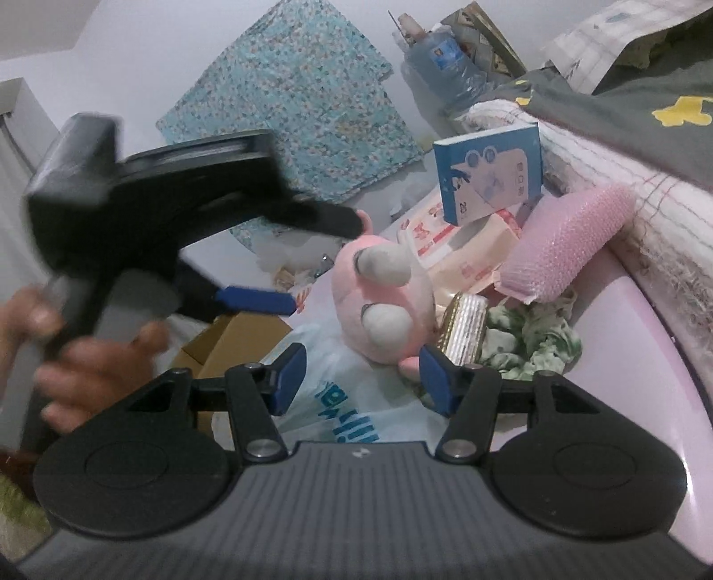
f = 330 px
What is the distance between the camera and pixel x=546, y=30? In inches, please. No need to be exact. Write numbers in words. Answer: Forty-five inches
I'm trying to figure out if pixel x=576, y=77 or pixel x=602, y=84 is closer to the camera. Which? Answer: Pixel x=602, y=84
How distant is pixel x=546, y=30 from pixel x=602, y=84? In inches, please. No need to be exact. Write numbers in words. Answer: Fifty-eight inches
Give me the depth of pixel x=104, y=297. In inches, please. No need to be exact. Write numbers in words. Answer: Five inches
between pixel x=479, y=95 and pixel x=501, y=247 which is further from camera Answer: Pixel x=479, y=95
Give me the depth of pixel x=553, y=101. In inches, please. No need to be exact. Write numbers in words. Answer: Fifteen inches
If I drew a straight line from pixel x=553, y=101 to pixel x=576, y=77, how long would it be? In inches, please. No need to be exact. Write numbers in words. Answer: Two inches
